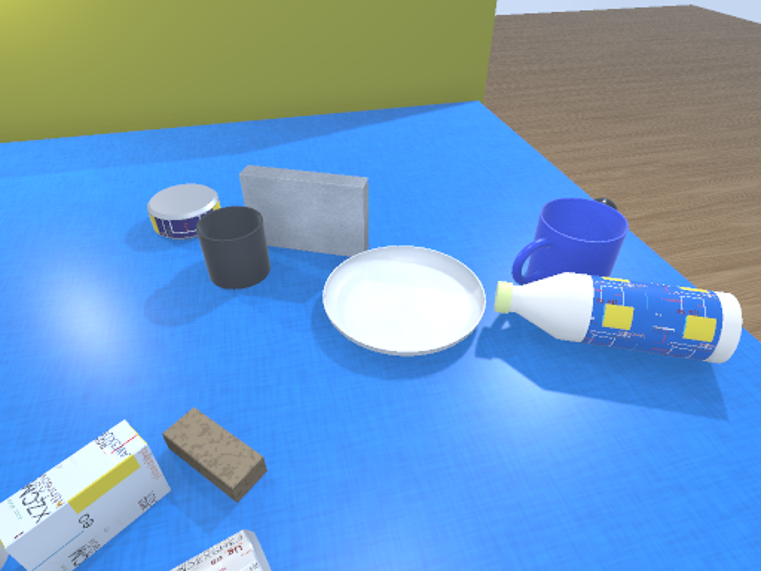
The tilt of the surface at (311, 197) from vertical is 0°.
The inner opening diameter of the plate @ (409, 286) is 16.2 centimetres.
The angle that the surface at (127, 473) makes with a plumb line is 0°.
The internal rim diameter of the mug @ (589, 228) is 8.2 centimetres.
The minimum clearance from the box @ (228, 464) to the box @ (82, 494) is 1.8 centimetres.
